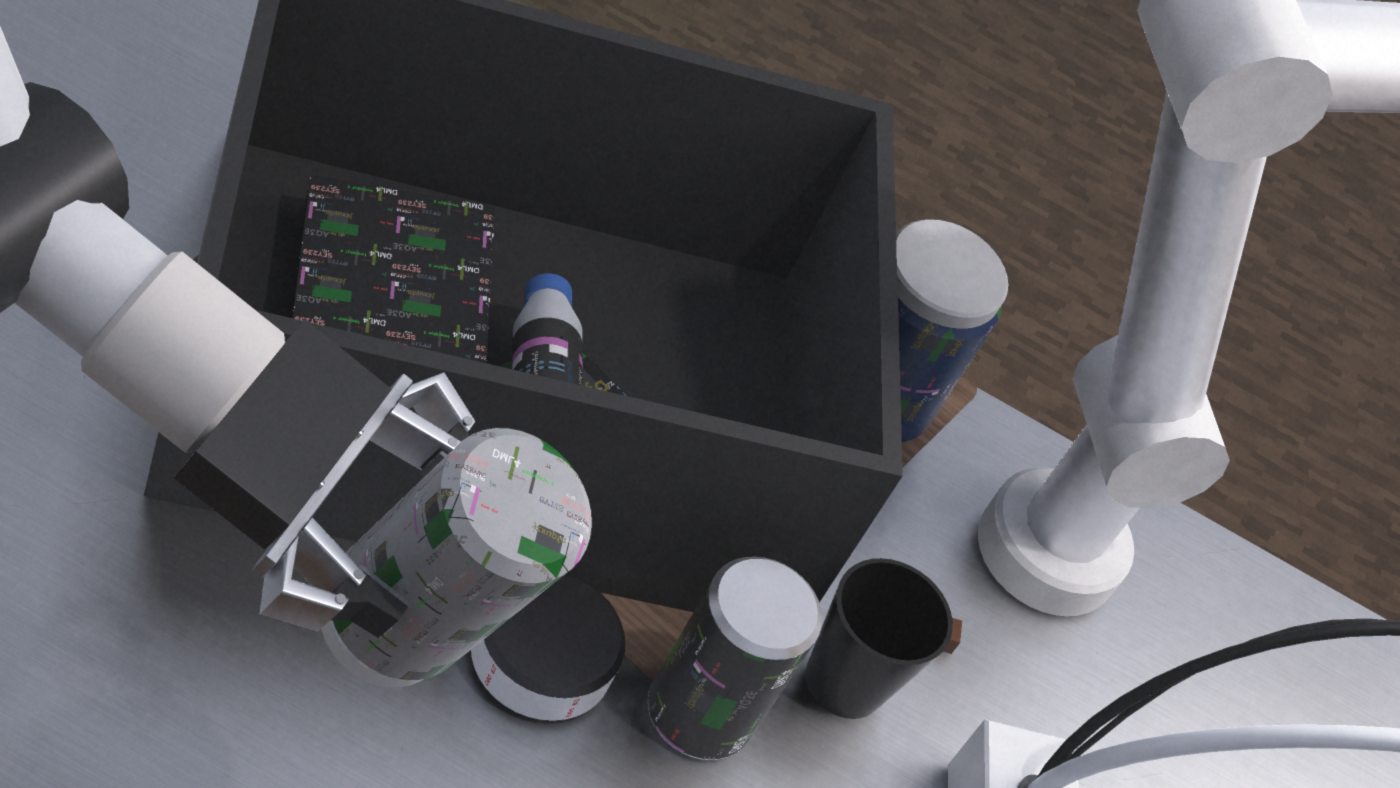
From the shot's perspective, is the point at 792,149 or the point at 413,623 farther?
the point at 792,149

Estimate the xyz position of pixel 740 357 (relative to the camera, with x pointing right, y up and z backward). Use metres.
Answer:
(0.027, 0.024, -1.559)

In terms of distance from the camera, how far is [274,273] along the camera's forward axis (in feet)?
4.846

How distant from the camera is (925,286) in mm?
1460

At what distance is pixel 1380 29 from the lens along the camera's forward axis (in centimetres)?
119.7

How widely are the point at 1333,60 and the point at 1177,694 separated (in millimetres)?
490

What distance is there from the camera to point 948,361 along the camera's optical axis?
1487 mm

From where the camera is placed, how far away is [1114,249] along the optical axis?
9.836 ft

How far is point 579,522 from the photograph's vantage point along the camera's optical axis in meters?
1.013

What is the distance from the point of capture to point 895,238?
1.429 m

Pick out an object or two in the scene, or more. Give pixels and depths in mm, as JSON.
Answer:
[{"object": "can", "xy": [554, 653], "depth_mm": 1332}, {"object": "jar", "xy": [466, 554], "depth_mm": 984}]

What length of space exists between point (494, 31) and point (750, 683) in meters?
0.443

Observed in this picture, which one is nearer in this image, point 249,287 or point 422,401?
point 422,401

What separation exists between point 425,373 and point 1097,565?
0.486 metres

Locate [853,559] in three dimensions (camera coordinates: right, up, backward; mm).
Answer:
(97, -105, -1490)

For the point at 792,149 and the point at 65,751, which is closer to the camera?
the point at 65,751

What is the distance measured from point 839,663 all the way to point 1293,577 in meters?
0.398

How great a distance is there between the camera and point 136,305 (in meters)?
0.997
